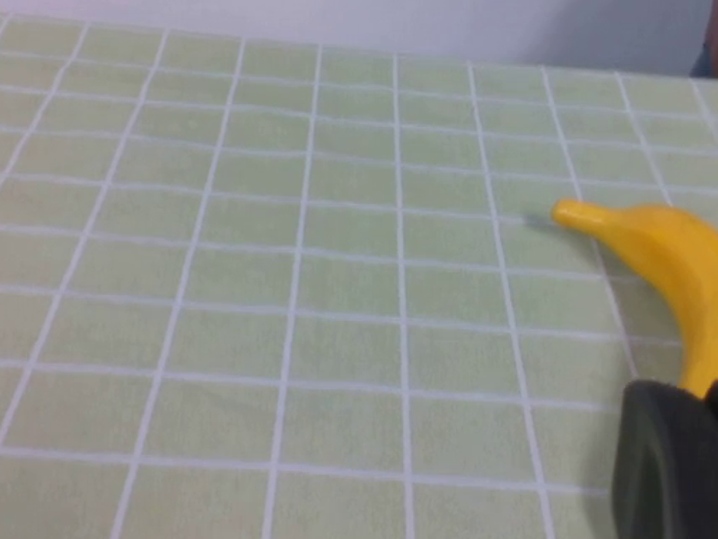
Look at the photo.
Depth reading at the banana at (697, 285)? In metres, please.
It's about 0.363 metres away.
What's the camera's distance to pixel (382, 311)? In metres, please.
Around 0.378 metres.
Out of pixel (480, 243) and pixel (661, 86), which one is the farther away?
Farther: pixel (661, 86)
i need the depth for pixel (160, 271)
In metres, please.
It's about 0.384 metres away.
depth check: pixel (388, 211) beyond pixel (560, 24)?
no
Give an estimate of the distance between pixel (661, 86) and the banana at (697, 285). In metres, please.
Straight line: 0.240 metres.
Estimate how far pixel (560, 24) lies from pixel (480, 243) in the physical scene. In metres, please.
Roughly 0.474 metres.
